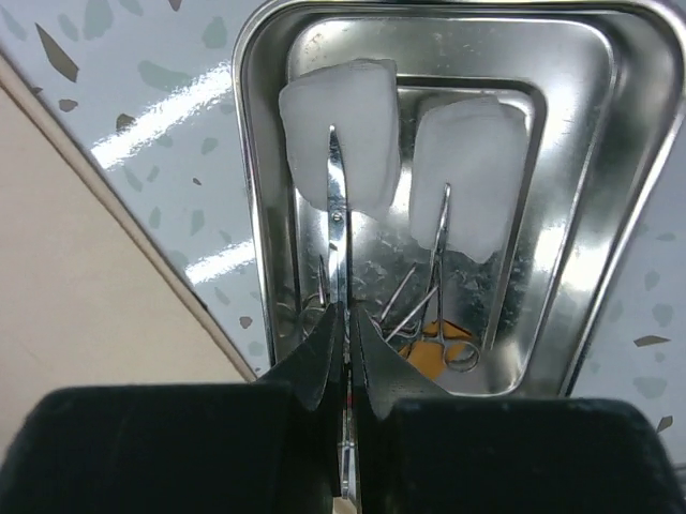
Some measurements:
- the tray at x=249, y=161 further than 24 centimetres from cam
(yes/no)
- no
- Not the pixel distance, the real one: how far is the point at x=647, y=148 from the thin silver instrument at x=334, y=193? Round it. Don't use digits.
- thirteen centimetres
- The thin silver instrument at x=334, y=193 is how far from the camera? Round it. Don't use digits.
- twenty centimetres
- So how far away from us is the point at x=557, y=72 in this picture? Round it. Don't use digits.
- eighteen centimetres
